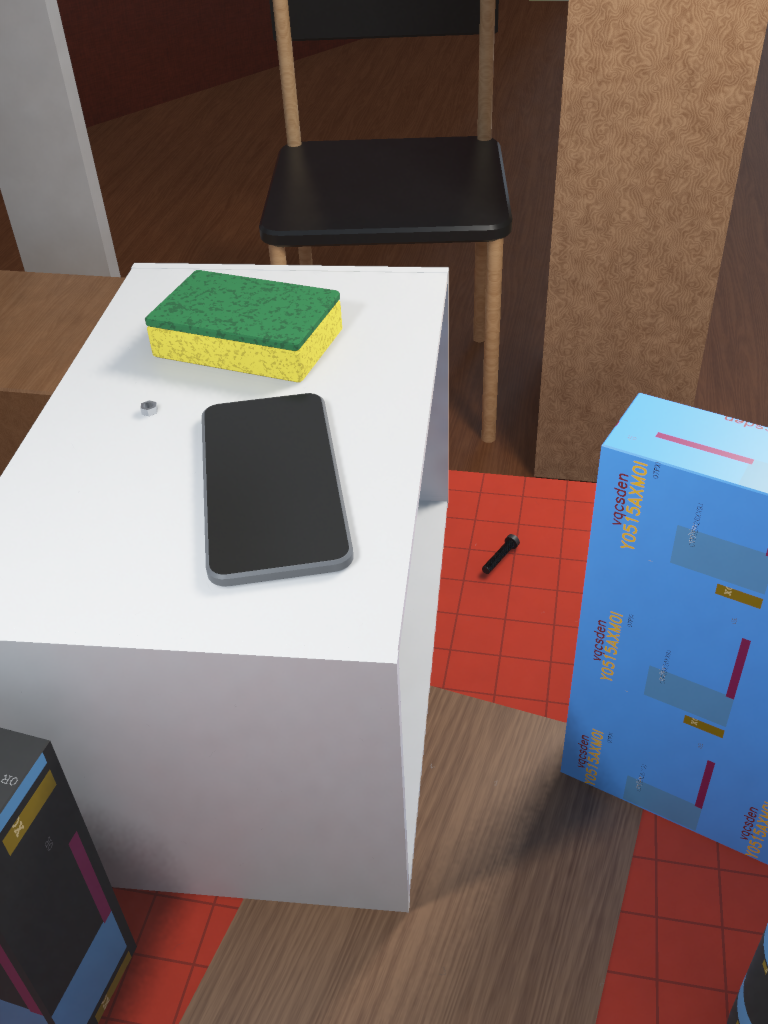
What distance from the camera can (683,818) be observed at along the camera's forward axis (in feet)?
2.145

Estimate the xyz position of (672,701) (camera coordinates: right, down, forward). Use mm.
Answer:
(170, 112, 595)

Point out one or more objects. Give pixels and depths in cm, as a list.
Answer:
- phone [272,491]: 55.8 cm

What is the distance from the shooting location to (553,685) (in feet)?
2.473

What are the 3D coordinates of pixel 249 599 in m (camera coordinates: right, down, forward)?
(-0.068, 0.044, 0.507)

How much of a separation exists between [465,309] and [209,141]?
1.386 meters

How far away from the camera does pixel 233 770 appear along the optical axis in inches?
21.38

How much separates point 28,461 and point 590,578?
1.107 ft

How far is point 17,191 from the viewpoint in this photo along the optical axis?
201.9 centimetres

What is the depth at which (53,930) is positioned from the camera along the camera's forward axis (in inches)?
20.19

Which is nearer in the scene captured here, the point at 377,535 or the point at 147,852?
the point at 377,535

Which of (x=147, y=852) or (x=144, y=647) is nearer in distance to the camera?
(x=144, y=647)

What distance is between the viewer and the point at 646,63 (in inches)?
55.39

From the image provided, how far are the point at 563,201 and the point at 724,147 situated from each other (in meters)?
0.242

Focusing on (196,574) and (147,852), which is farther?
(147,852)

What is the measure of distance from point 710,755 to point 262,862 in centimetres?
27.6

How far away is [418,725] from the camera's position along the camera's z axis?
720 mm

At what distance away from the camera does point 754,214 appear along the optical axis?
2.736 meters
